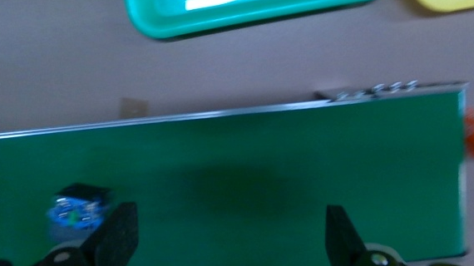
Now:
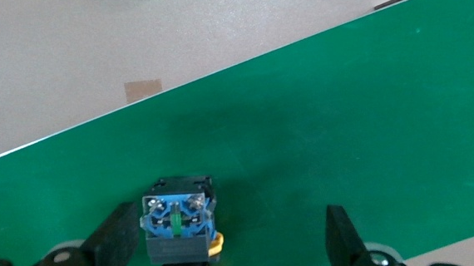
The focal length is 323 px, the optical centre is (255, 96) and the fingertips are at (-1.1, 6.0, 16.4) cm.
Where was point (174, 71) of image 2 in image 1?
[160, 98]
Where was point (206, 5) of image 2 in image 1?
[195, 58]
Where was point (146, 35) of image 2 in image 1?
[146, 67]
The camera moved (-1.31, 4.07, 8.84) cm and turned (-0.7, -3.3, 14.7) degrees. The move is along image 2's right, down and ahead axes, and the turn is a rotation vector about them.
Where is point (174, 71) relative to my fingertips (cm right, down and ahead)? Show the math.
Same point in image 1: (160, 98)
Lens distortion: small
Without the rotation = (160, 98) rotated by (0.7, 3.3, -14.7) degrees = (183, 115)
Parallax in y = 115 - 71 = 44 px
Pixels from centre = 115 - 96 = 19 px
Depth = (focal length * move down - pixels from centre * move ahead) / parallax = (323 * 4.07 - 19 * 8.84) / 44 = (1314.61 - 167.96) / 44 = 1146.65 / 44 = 26.1 cm
Right of the camera = (x - centre x) * depth / focal length = (174 - 255) * 26.1 / 323 = -6.5 cm
Down from the camera = (y - centre y) * depth / focal length = (71 - 96) * 26.1 / 323 = -2.0 cm
Offset = (right, down, depth) - fingertips = (-6.5, -2.0, 26.1) - (-1.1, 6.0, 16.4) = (-5.4, -8.0, 9.7) cm
Between the fingers? no
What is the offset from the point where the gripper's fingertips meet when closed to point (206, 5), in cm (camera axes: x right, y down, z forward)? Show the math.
Same point in image 1: (195, 58)
Lens distortion: small
Without the rotation = (195, 58) rotated by (0.7, 3.3, -14.7) degrees = (206, 68)
Parallax in y = 68 - 5 = 63 px
Pixels from centre = 68 - 96 = -28 px
Depth = (focal length * move down - pixels from centre * move ahead) / parallax = (323 * 4.07 - (-28) * 8.84) / 63 = (1314.61 - (-247.52)) / 63 = 1562.13 / 63 = 24.8 cm
Right of the camera = (x - centre x) * depth / focal length = (206 - 255) * 24.8 / 323 = -3.8 cm
Down from the camera = (y - centre y) * depth / focal length = (5 - 96) * 24.8 / 323 = -7.0 cm
Offset = (right, down, depth) - fingertips = (-3.8, -7.0, 24.8) - (-1.1, 6.0, 16.4) = (-2.7, -13.0, 8.4) cm
Between the fingers? no
